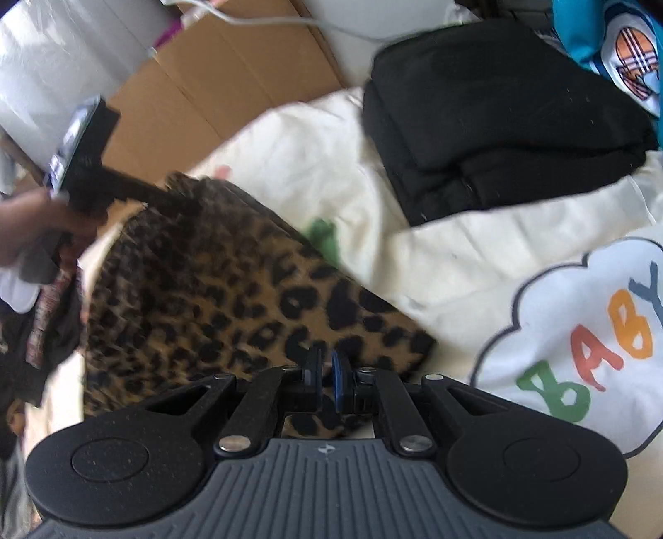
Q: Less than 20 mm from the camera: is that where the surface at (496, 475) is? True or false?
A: False.
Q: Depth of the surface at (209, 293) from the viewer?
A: 25.6 cm.
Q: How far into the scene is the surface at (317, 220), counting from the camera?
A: 25.4 cm.
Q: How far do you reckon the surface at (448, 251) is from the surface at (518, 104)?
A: 14.9 cm.
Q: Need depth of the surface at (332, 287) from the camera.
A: 20.5 cm.
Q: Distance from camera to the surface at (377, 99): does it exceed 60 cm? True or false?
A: False.
